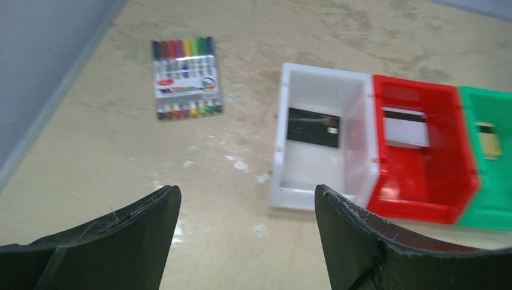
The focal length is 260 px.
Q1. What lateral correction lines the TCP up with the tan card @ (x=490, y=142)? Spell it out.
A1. thirty-six centimetres right

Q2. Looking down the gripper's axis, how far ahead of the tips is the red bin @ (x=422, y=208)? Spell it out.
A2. eight centimetres

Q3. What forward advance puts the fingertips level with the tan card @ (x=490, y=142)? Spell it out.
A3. nineteen centimetres

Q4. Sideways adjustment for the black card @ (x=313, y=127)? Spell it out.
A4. nine centimetres right

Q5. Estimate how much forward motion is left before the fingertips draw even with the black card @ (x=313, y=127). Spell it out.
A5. twenty-one centimetres

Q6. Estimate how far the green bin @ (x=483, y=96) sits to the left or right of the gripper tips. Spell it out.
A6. thirty-one centimetres right

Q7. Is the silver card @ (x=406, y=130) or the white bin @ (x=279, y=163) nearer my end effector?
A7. the white bin

